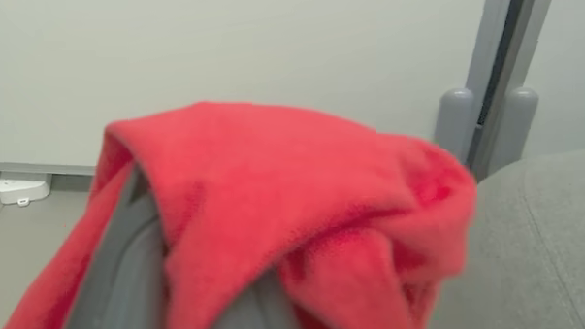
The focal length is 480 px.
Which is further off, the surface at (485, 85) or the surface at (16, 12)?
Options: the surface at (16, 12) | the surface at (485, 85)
the surface at (485, 85)
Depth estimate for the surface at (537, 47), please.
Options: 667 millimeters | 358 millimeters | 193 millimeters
667 millimeters
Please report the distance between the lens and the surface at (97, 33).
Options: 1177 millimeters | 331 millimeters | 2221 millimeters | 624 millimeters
624 millimeters
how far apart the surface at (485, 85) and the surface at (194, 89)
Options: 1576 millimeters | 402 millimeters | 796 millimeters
402 millimeters
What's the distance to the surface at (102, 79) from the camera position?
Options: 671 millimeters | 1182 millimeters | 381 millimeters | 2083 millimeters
671 millimeters
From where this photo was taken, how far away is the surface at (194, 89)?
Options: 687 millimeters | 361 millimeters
687 millimeters
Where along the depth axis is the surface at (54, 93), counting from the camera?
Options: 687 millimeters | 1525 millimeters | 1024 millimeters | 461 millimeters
687 millimeters
